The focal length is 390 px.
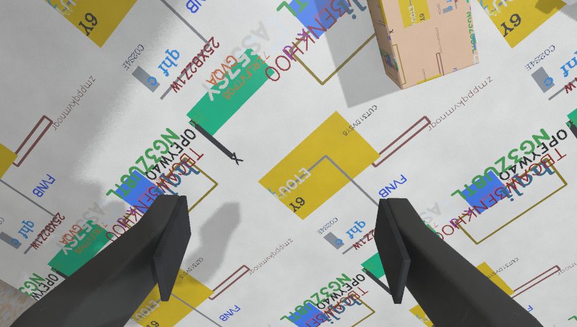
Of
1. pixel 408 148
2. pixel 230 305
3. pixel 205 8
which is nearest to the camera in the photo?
pixel 205 8

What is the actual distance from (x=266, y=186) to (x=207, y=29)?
116 mm

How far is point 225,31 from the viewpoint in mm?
240

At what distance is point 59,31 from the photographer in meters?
0.240

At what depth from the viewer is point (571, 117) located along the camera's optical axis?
0.265m

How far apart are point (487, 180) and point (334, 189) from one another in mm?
114

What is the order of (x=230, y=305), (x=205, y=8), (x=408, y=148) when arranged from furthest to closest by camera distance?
(x=230, y=305), (x=408, y=148), (x=205, y=8)

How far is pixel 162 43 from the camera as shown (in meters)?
0.243

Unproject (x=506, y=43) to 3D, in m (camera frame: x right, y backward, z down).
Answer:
(0.138, -0.243, -0.076)

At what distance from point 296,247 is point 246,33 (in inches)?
6.68

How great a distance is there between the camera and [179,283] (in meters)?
0.330

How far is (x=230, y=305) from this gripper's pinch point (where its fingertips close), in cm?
23.0

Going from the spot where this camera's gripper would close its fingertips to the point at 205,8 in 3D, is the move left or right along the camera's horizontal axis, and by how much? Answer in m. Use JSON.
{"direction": "left", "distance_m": 0.049}

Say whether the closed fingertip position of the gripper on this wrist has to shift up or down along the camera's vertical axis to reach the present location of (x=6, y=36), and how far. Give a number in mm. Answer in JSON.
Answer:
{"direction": "up", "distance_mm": 100}

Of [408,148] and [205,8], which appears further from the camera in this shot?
[408,148]

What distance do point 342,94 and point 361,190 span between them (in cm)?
7.7

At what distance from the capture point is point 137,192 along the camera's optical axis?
291mm

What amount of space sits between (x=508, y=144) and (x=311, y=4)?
0.169 metres

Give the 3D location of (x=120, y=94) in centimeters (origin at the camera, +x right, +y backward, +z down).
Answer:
(-11.2, -25.8, -4.6)

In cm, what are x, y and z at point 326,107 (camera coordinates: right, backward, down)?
(2.6, -26.2, -3.8)

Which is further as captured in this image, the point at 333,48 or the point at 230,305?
the point at 230,305

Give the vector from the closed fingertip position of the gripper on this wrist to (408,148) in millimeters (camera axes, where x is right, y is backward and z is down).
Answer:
(88, -132, -31)

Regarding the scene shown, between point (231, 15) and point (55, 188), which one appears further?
point (55, 188)

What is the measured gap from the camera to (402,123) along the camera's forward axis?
0.267 m

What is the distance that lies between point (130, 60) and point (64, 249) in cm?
17.2

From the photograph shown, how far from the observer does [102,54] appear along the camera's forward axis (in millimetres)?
246

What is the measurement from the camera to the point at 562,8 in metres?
0.235
